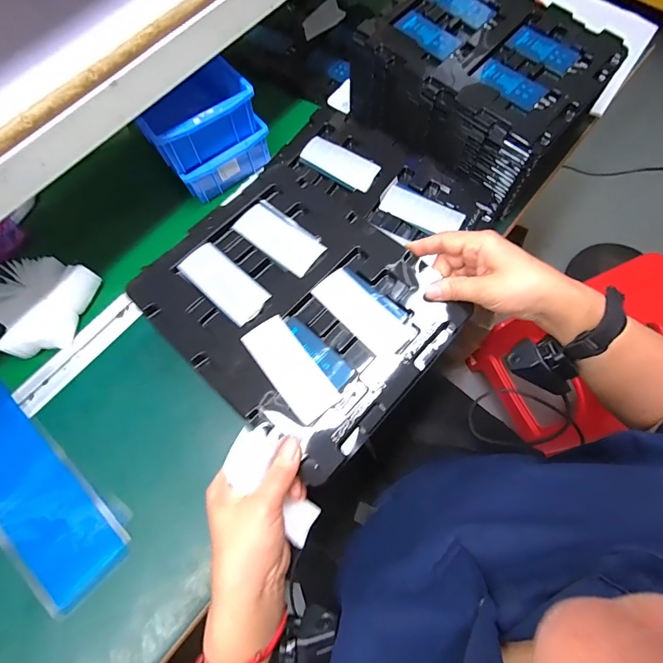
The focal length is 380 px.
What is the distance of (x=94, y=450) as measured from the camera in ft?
1.525

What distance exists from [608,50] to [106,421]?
75.7 cm

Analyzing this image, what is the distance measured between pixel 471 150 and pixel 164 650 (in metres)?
0.641

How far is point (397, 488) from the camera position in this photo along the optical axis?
51.2 cm

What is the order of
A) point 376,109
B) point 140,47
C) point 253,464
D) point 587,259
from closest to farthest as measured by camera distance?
point 253,464 < point 140,47 < point 376,109 < point 587,259

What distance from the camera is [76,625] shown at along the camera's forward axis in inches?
15.98

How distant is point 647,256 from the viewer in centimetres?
78.8

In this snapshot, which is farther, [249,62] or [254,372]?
[249,62]

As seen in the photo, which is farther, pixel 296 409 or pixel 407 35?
pixel 407 35

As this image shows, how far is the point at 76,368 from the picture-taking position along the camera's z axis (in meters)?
0.499

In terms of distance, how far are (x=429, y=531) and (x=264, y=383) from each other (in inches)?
7.29

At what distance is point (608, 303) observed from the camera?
1.053ft

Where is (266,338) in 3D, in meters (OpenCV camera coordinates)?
(-0.059, 0.007, 0.359)

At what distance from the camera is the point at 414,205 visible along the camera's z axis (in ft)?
1.564

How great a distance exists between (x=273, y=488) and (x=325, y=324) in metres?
0.150

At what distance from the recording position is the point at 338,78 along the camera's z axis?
0.602 m

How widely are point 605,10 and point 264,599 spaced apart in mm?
988

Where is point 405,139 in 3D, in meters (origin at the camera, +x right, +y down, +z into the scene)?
(0.105, -0.267, 0.527)

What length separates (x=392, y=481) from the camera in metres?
0.559

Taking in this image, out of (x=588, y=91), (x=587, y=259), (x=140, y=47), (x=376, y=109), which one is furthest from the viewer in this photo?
(x=587, y=259)

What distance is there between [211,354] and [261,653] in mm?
230

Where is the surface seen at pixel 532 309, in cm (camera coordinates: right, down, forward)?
(17.6, -1.9, 32.2)
